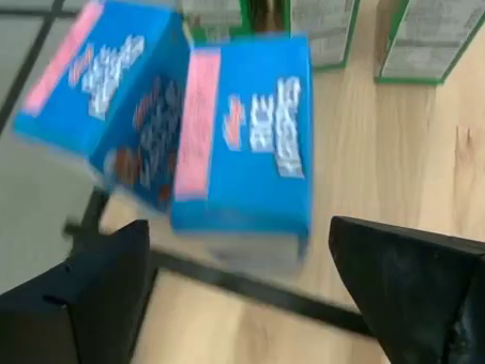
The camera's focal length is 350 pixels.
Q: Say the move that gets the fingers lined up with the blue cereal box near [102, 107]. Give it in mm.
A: 50 millimetres left, 34 millimetres up
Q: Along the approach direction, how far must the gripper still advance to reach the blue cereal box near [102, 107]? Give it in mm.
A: 36 millimetres
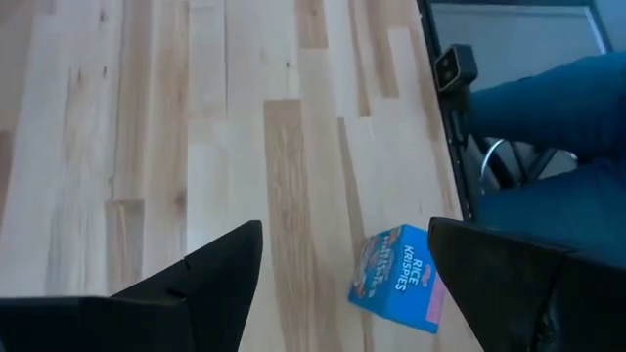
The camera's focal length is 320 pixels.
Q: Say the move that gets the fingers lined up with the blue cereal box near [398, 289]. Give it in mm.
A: 51 millimetres right, 104 millimetres down
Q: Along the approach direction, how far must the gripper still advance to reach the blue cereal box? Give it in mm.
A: 98 millimetres
